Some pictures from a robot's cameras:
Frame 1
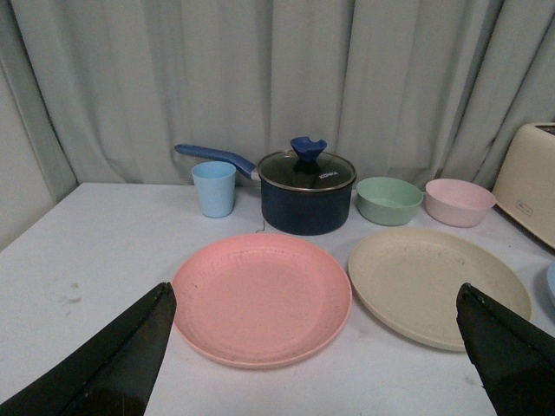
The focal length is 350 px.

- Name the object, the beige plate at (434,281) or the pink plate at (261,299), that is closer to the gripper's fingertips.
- The pink plate.
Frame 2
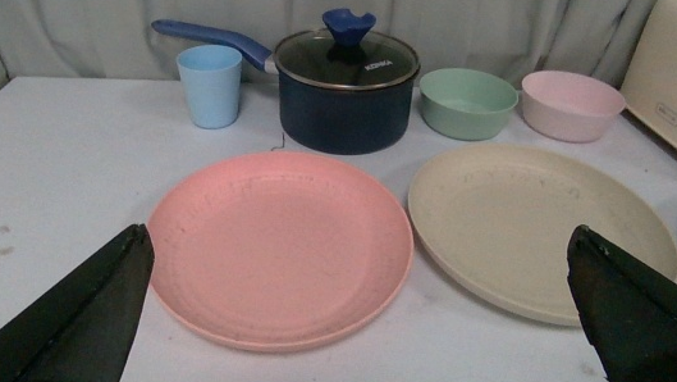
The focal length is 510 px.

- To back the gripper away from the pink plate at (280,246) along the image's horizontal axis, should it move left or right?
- Right.
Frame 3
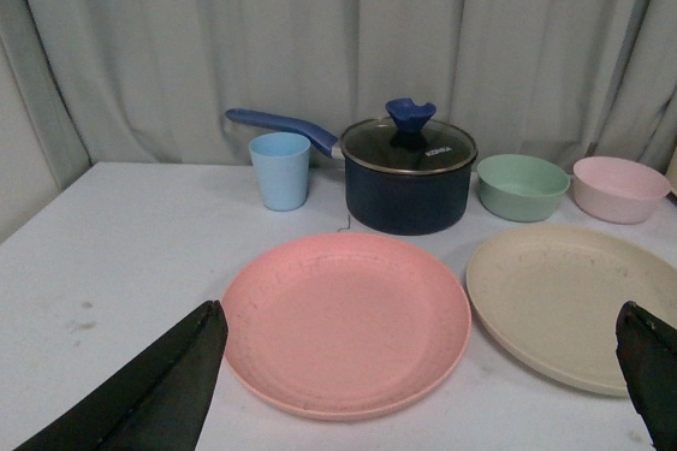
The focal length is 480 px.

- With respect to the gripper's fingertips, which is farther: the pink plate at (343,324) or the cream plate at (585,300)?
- The cream plate.
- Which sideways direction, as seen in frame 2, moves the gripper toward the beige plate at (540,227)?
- Right.
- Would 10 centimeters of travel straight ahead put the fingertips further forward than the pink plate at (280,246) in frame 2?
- No.
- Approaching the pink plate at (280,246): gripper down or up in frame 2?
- Down.
